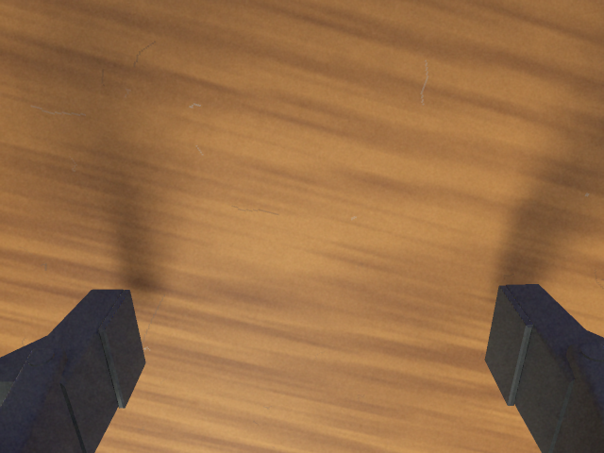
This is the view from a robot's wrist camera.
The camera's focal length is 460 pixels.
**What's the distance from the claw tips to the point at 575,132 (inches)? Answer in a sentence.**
The gap from the gripper tips to the point at 575,132 is around 3.1 in.

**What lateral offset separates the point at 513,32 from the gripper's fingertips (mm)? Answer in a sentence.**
The off-center distance of the point at 513,32 from the gripper centerline is 42 mm right.

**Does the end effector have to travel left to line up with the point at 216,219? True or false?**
true

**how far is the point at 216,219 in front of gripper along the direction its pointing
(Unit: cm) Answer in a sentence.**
Counting only the direction the gripper points, the point at 216,219 is ahead of the jaw tips by 1.1 cm.

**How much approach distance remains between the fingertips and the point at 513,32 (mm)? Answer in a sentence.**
The remaining forward travel before the fingers are even with the point at 513,32 is 10 mm.

